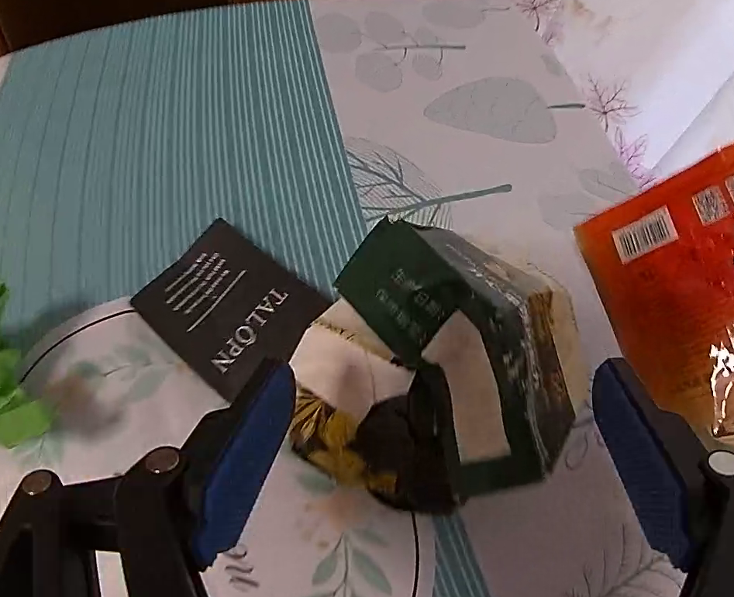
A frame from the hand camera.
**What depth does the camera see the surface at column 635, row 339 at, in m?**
Approximately 0.181 m.

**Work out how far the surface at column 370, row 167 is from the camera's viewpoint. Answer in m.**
Approximately 0.239 m.

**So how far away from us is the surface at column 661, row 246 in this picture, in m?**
Approximately 0.171 m.

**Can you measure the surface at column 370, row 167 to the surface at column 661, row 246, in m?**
Approximately 0.147 m.

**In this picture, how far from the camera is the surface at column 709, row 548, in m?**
Approximately 0.050 m.

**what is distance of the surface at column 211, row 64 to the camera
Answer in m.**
Approximately 0.254 m.

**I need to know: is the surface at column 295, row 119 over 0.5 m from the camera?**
No.

